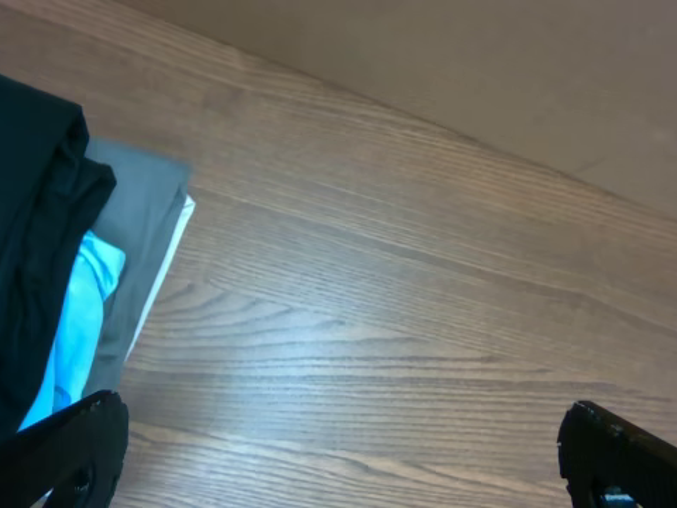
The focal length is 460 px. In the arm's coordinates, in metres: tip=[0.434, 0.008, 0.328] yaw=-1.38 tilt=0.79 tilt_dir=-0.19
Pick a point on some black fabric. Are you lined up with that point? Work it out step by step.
Black fabric: at (2, 192)
Spot straight below the gripper: (209, 387)
Gap right in the picture ≈ -0.125 m
Gap up in the picture ≈ 0.100 m
Picture right, in the arm's axes = (cos(yaw), sin(yaw)) = (cos(-1.38), sin(-1.38)) = (0.190, -0.982)
Picture up, in the arm's axes = (-sin(yaw), cos(yaw)) = (0.982, 0.190)
Move = gap right × picture right + gap up × picture up = -0.125 × (0.190, -0.982) + 0.100 × (0.982, 0.190) = (0.074, 0.142) m
New position = tip + move = (0.434, 0.008) + (0.074, 0.142) = (0.508, 0.150) m
Length of the move = √(0.074² + 0.142²) = 0.160 m
Lined up (within 0.02 m)? 0.160 ≥ 0.02, so no
